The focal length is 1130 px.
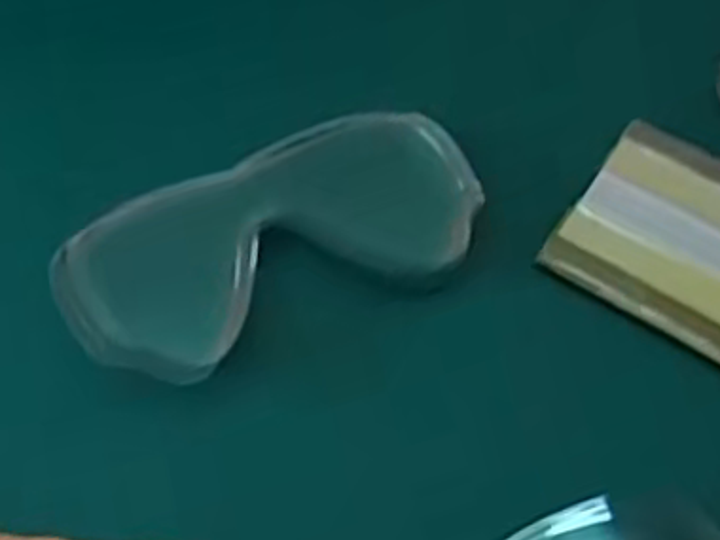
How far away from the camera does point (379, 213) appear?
37.9 centimetres

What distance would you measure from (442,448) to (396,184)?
0.097 meters

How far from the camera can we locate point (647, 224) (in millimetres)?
406

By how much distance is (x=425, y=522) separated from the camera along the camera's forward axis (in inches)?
16.20

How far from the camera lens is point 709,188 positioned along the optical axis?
41.3cm

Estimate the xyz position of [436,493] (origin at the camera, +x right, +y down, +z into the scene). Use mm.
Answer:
(27, 81, 408)

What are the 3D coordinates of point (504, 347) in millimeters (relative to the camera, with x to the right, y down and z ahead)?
(49, 27, 394)

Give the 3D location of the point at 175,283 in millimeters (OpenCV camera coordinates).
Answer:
(-59, 4, 359)

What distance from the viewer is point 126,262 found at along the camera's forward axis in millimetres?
361

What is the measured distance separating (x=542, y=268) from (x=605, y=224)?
0.096 ft

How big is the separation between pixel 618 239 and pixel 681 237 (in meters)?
0.021

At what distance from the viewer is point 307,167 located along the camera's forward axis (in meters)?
0.383

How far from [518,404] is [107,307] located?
14.4 centimetres

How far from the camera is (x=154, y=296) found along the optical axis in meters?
0.356

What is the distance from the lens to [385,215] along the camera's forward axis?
0.379m

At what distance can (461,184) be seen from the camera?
0.390 m
